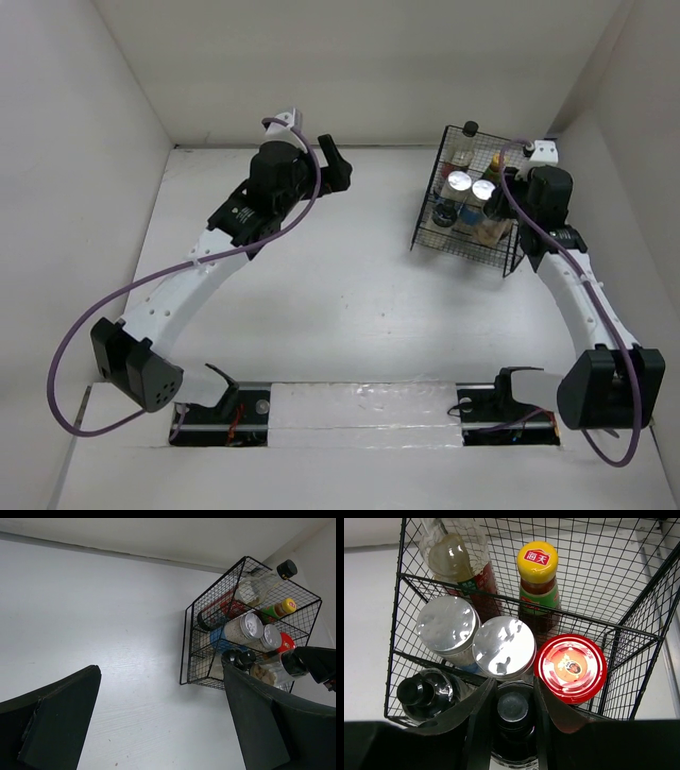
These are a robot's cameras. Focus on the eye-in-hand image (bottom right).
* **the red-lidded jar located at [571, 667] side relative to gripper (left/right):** right
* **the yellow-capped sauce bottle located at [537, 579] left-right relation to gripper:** right
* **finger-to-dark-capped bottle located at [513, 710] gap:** 4.1 cm
